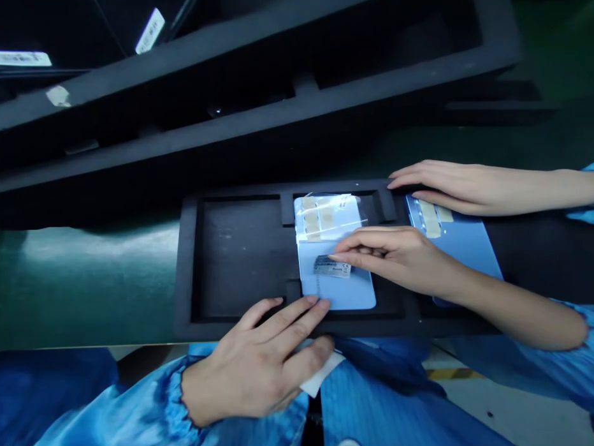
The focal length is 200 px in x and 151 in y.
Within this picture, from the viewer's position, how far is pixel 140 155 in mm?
131

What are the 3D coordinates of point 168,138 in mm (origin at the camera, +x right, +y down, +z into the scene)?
(-91, -78, 131)

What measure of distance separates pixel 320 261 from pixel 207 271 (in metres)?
0.14

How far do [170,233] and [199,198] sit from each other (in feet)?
0.26

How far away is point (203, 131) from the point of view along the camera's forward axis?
132 millimetres

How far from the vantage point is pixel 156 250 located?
0.25m

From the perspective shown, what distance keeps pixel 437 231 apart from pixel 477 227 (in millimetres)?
49

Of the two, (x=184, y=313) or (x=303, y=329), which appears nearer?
(x=303, y=329)

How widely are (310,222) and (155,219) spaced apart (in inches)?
8.74

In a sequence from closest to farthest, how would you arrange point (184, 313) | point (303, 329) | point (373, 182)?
1. point (303, 329)
2. point (184, 313)
3. point (373, 182)

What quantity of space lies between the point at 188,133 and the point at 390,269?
8.48 inches

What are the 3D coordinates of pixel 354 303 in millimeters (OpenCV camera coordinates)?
(62, 115, 222)

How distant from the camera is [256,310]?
191 millimetres

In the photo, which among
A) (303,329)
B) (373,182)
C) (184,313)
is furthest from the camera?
(373,182)

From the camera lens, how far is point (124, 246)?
0.25 meters

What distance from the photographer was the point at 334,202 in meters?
0.25

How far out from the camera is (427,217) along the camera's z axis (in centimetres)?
24.7

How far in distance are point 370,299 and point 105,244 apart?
351 millimetres

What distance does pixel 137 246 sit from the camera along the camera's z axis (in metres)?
0.25

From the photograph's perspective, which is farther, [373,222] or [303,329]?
[373,222]

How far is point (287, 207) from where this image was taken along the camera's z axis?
236 mm

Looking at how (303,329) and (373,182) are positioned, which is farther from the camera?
(373,182)

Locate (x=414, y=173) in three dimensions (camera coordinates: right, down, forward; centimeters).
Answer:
(12.1, -6.8, 21.5)
